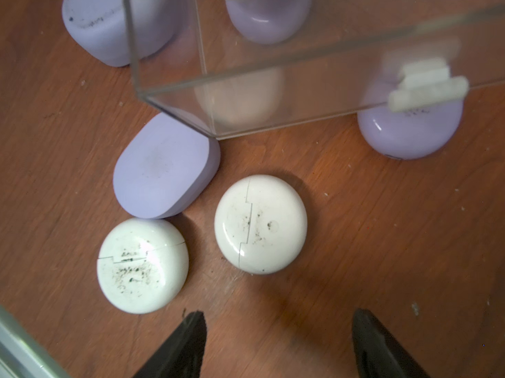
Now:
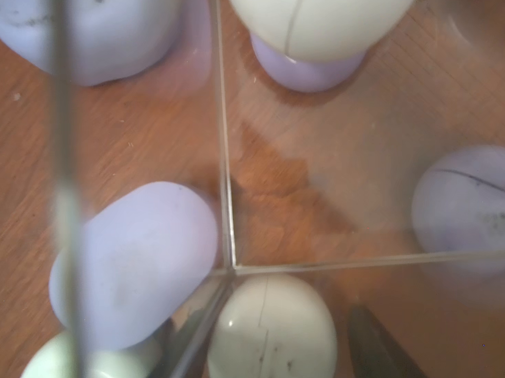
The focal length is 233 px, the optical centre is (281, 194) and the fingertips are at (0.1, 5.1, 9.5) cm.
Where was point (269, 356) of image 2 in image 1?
[254, 220]
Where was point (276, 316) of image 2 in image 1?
[258, 195]
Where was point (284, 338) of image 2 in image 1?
[263, 207]
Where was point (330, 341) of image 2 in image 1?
[301, 214]
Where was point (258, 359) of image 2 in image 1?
[247, 223]
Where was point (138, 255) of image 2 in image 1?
[160, 156]
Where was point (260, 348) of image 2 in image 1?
[247, 216]
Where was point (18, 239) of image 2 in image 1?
[90, 175]
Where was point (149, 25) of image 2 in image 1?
[159, 14]
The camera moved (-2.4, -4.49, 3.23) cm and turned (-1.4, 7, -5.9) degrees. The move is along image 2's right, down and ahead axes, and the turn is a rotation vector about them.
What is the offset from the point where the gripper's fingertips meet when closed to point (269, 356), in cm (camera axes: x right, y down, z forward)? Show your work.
Same point in image 1: (254, 220)
Lens distortion: small
Corrected for the turn = (254, 220) rotated by (1.4, -7, 5.9) degrees = (222, 210)
Disparity in y = 210 - 356 = -146 px
Pixels from centre = 210 - 194 = 16 px
Depth = (focal length × move down - pixels from centre × move ahead) / disparity = (233 × (-4.49) - 16 × 3.23) / (-146) = (-1046.17 - 51.68) / (-146) = -1097.85 / (-146) = 7.5 cm
Right of the camera ≈ -0.4 cm
Down from the camera ≈ 4.9 cm
Offset = (right, down, depth) - fingertips = (-0.4, 4.9, 7.5) - (0.1, 5.1, 9.5) = (-0.5, -0.2, -2.0) cm
Would closing now pinch that exact spot? maybe
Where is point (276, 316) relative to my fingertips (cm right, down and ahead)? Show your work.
Same point in image 1: (258, 195)
Lens distortion: small
Corrected for the turn = (258, 195) rotated by (1.4, -7, 5.9) degrees = (229, 185)
Disparity in y = 185 - 316 = -131 px
Pixels from centre = 185 - 194 = -9 px
Depth = (focal length × move down - pixels from centre × move ahead) / disparity = (233 × (-4.49) - (-9) × 3.23) / (-131) = (-1046.17 - (-29.07)) / (-131) = -1017.1 / (-131) = 7.8 cm
Right of the camera ≈ -0.1 cm
Down from the camera ≈ 3.8 cm
Offset = (right, down, depth) - fingertips = (-0.1, 3.8, 7.8) - (0.1, 5.1, 9.5) = (-0.2, -1.3, -1.7) cm
Would closing now pinch that exact spot? no
